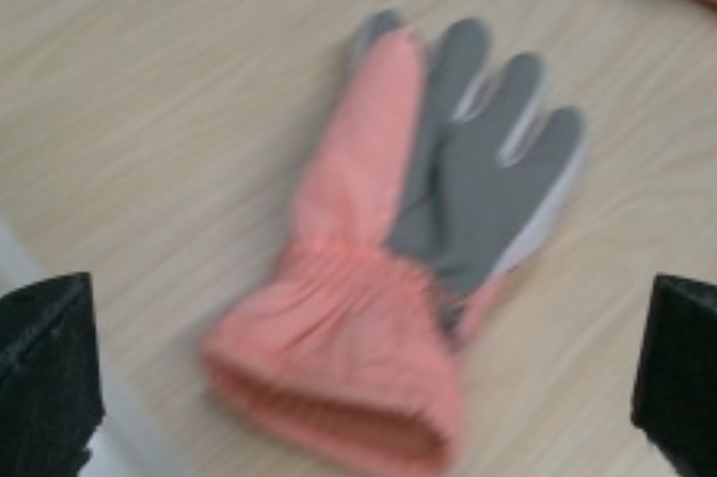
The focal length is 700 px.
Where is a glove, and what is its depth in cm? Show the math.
Position in the image: (420, 244)
Endpoints: (297, 193), (499, 283)
Size in pixels = sqrt((499 - 297)^2 + (283 - 193)^2) = 221 px
Actual size ≈ 8.7 cm
Depth = focal length * actual size / size in pixels = 700 * 8.7 / 221 = 27.6 cm
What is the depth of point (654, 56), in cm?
37.6
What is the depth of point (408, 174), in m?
0.278
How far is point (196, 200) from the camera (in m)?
0.311
